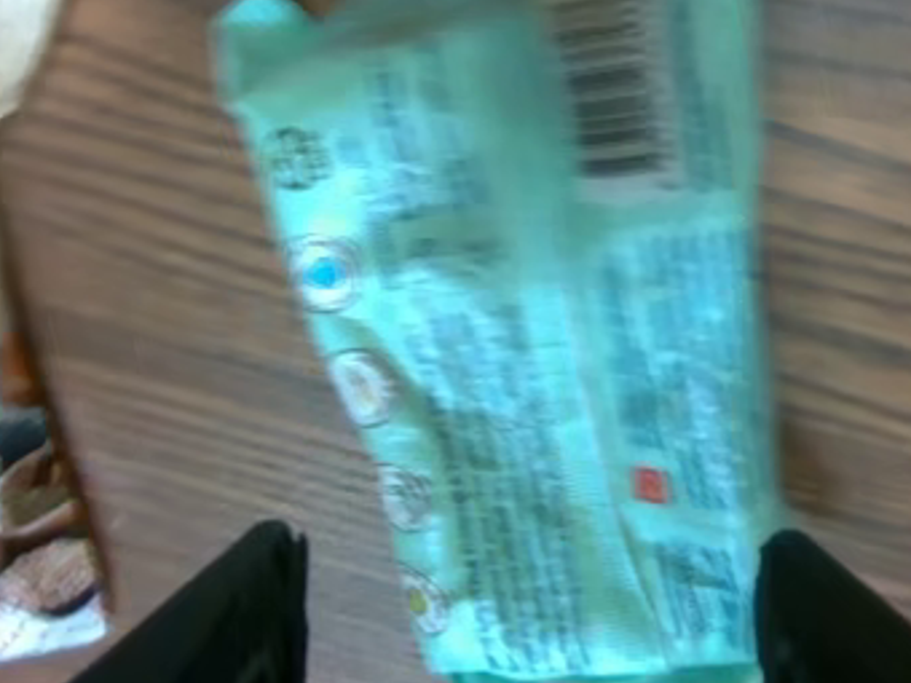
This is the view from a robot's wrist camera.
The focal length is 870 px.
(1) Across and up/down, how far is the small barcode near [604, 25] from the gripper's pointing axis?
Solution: Right by 0.6 centimetres, then up by 5.1 centimetres.
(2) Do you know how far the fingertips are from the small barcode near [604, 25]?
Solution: 6.6 centimetres.
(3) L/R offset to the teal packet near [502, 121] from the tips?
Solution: Left by 0.7 centimetres.
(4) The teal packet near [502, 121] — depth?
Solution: 11.6 centimetres.
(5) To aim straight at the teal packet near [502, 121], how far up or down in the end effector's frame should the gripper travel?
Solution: Up by 3.9 centimetres.
